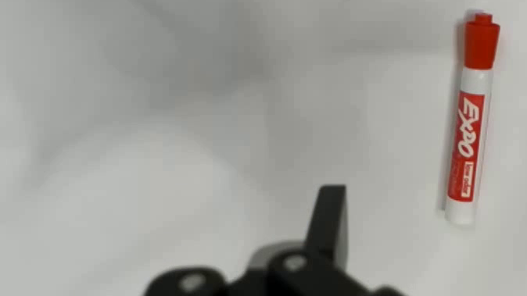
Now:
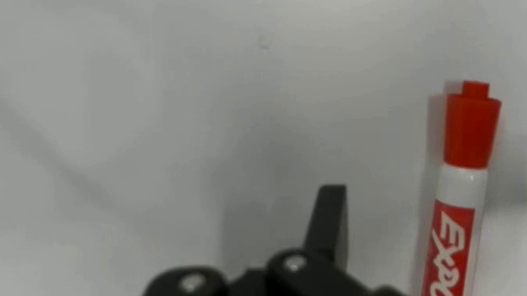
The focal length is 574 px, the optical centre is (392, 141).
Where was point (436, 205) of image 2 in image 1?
[460, 93]
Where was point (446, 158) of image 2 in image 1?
[465, 63]
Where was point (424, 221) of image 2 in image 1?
[452, 103]
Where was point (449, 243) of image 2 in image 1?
[469, 116]
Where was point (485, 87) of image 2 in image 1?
[489, 16]
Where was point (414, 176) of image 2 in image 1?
[446, 75]
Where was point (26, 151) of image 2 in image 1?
[210, 71]
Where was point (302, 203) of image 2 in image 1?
[376, 95]
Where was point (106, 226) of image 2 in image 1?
[259, 115]
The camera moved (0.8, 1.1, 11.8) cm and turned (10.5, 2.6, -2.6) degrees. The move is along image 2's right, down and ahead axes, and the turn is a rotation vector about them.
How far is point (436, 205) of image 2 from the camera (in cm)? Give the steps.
Match in image 1: (460, 93)
Lens distortion: small
Corrected for the turn = (460, 93) rotated by (-10.5, -2.6, 2.6) degrees = (433, 201)
Parallax in y = 201 - 205 = -4 px, too small to triangulate
Depth: about 20.3 cm
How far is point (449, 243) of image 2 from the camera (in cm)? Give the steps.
Match in image 1: (469, 116)
Lens distortion: small
Corrected for the turn = (469, 116) rotated by (-10.5, -2.6, 2.6) degrees = (442, 225)
Parallax in y = 225 - 243 = -18 px
Pixels from centre = 225 - 141 = 84 px
Depth = (focal length * move down - pixels from centre * move ahead) / parallax = (574 * 1.1 - 84 * 11.8) / (-18) = (631.4 - 991.2) / (-18) = -359.8 / (-18) = 20.0 cm
